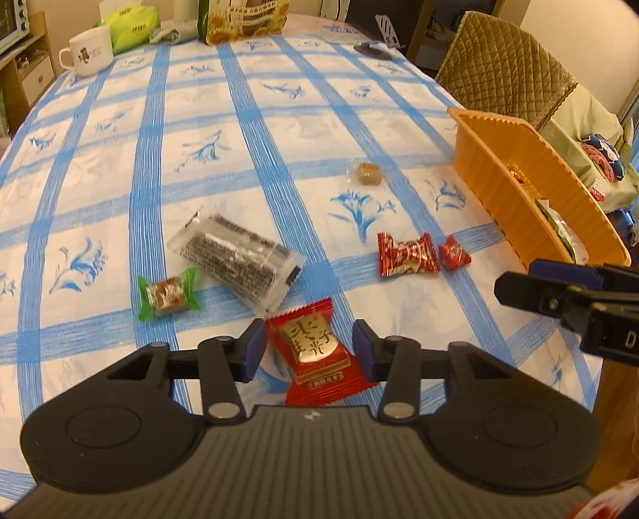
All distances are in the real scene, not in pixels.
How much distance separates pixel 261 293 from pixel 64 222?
7.94 inches

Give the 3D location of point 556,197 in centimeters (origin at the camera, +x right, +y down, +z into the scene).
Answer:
(36.1, -8.2, 32.4)

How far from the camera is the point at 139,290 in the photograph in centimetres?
17.1

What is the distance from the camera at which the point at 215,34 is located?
438mm

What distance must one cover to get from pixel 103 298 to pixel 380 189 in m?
0.258

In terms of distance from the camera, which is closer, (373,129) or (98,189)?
(98,189)

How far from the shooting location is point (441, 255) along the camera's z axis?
23.4 cm

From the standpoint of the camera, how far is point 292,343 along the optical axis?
15.0cm

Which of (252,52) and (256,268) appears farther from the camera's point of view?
(252,52)

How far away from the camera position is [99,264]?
0.189m

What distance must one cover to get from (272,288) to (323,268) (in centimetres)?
4.8

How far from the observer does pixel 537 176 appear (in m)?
0.347

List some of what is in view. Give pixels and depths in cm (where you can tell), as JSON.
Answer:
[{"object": "crinkly clear packet", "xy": [236, 260]}, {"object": "red packet", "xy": [316, 351], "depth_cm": 14.5}]

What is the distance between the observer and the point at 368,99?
38.9cm

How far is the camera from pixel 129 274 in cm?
19.0

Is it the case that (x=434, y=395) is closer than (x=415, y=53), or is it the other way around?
(x=434, y=395)

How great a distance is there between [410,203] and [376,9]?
0.971 meters

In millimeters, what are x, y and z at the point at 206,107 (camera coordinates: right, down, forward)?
(-129, -177, 318)
